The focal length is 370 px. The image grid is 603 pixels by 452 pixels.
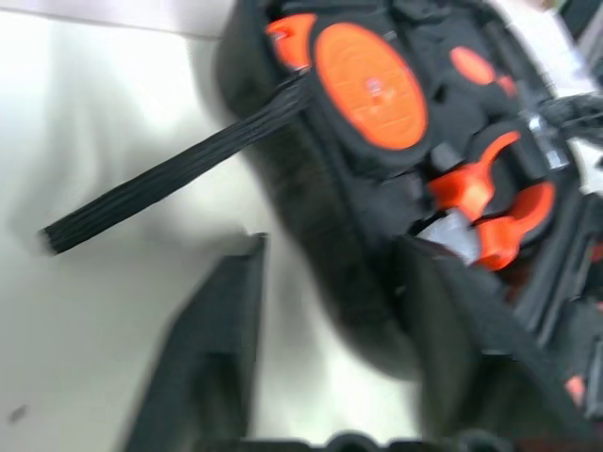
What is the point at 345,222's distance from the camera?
0.348 ft

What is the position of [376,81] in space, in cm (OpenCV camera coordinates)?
(2.4, -4.8, 12.0)

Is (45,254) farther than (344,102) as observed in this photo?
No

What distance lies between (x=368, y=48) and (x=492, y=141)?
75 mm

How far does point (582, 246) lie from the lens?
0.18m

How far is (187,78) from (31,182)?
5.7 cm

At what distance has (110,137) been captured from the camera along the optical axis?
9.7 cm

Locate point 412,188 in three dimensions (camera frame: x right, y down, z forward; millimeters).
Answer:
(38, -14, 127)

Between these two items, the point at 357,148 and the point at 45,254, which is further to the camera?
the point at 357,148

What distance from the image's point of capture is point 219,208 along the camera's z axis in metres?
0.11

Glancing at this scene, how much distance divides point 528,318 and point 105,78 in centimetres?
16.5

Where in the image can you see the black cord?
(169, 175)

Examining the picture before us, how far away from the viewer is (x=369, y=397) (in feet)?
0.38

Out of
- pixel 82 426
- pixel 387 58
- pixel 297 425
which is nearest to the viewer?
pixel 82 426

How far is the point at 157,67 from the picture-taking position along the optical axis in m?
0.11

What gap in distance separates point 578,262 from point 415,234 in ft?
0.35

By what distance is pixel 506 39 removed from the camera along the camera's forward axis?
222 mm

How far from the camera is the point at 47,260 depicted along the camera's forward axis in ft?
0.26
